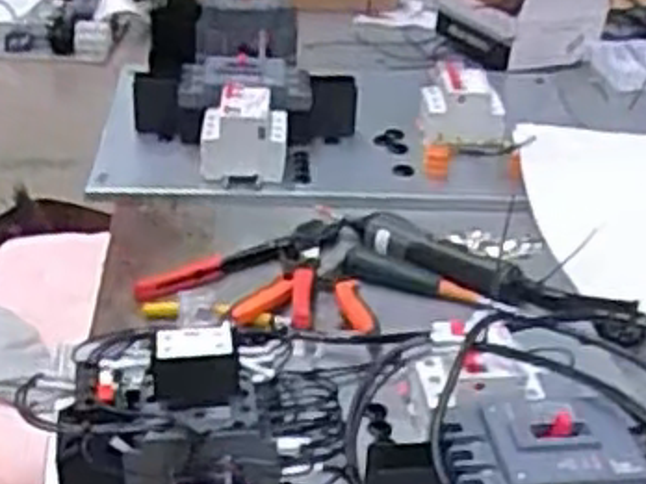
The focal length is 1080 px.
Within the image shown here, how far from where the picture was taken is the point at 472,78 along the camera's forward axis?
1047 mm

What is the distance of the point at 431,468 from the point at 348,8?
0.936 meters

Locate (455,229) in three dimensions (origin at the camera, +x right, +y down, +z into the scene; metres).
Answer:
(0.123, -0.012, 0.999)

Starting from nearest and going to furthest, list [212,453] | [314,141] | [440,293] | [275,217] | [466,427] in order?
[212,453] < [466,427] < [440,293] < [275,217] < [314,141]

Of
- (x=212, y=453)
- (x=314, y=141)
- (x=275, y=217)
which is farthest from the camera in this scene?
(x=314, y=141)

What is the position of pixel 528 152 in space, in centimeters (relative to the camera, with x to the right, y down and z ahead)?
(19.9, -8.6, 105.2)

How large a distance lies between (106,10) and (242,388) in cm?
240.5

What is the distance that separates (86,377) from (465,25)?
850 millimetres

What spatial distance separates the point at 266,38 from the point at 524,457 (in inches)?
23.75

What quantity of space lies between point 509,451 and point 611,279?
0.528 metres

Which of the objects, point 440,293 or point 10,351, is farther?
point 10,351

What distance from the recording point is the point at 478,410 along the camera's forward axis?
0.632 metres

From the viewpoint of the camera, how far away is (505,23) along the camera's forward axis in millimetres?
1264

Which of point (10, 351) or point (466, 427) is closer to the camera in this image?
point (466, 427)

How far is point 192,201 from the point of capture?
969mm

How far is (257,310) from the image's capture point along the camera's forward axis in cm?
83.9

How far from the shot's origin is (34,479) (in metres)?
0.878

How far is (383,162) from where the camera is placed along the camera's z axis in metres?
1.081

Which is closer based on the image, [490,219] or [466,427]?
[466,427]

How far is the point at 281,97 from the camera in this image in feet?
3.431

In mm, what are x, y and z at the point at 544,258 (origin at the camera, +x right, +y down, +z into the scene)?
(190, 15, 924)

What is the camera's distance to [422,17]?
1.403 m

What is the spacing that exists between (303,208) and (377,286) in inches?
5.21
